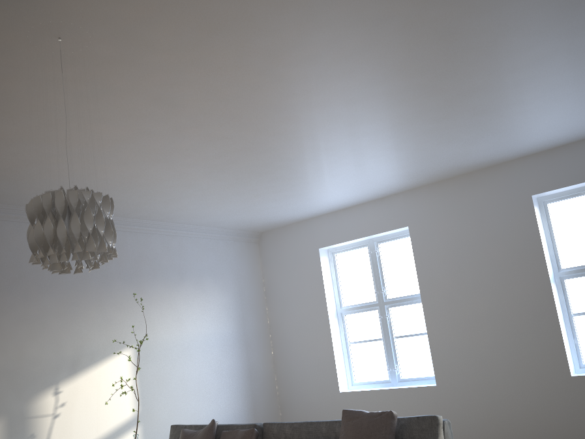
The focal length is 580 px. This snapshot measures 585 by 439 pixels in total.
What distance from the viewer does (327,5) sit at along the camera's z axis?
2.66 meters

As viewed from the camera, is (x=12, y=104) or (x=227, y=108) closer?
(x=12, y=104)

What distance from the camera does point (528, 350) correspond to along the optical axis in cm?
551

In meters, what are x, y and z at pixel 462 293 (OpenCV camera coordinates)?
(1.74, 0.76, 5.94)

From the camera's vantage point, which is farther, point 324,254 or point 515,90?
point 324,254

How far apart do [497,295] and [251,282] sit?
119 inches

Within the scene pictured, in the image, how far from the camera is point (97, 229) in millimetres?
2406

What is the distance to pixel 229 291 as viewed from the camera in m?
6.97

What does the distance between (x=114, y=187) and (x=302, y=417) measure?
378 cm

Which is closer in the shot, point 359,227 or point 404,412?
point 404,412

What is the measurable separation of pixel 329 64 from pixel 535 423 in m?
4.09

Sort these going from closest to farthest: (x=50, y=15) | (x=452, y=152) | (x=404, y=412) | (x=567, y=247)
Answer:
(x=50, y=15)
(x=452, y=152)
(x=567, y=247)
(x=404, y=412)

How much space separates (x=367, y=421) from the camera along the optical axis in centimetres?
379

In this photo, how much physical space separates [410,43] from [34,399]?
4.06 meters

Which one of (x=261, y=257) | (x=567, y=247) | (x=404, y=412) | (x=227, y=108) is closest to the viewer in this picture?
(x=227, y=108)

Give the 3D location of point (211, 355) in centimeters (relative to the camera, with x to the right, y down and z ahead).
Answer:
(-92, 154, 649)

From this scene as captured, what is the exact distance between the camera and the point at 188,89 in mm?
3277

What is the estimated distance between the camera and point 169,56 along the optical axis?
114 inches

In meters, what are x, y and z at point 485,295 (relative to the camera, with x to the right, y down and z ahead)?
(1.93, 0.76, 5.80)

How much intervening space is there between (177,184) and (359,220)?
2.50 metres

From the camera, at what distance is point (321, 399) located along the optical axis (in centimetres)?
683

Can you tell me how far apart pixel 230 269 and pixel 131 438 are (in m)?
2.35

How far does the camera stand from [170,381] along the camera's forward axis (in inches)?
234
